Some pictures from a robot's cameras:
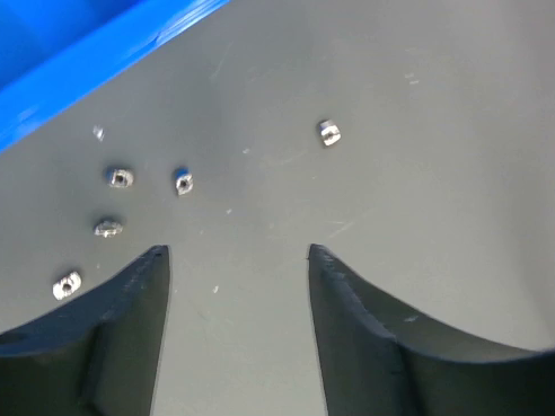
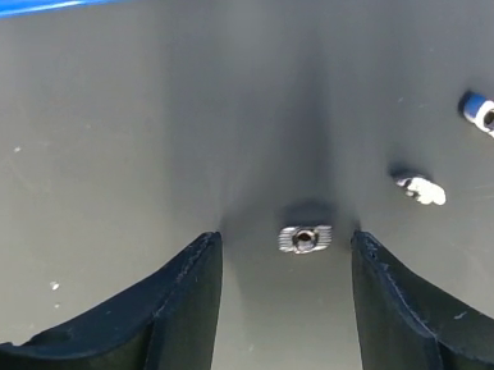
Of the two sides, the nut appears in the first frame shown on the left.
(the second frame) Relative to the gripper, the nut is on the right.
